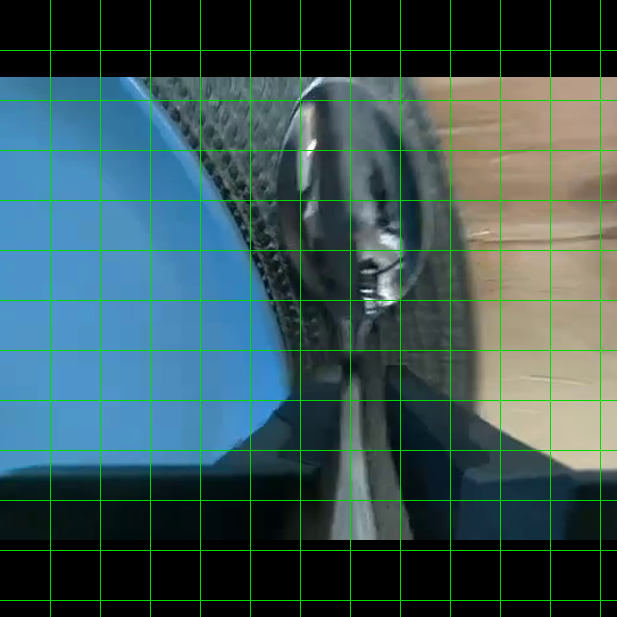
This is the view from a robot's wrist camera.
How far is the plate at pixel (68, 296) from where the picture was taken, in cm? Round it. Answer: Somewhere near 13 centimetres.
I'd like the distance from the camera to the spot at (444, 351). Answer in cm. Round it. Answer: The camera is 10 centimetres from the spot at (444, 351).
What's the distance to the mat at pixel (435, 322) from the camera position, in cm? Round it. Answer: It's roughly 10 centimetres from the lens.
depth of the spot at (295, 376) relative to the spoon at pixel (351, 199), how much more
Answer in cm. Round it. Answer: It's 3 centimetres farther away.
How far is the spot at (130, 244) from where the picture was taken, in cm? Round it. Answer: The camera is 12 centimetres from the spot at (130, 244).
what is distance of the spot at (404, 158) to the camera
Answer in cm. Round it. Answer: It's roughly 8 centimetres from the lens.
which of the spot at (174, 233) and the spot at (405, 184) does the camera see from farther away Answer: the spot at (174, 233)
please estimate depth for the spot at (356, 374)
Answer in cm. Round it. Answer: Around 10 centimetres.
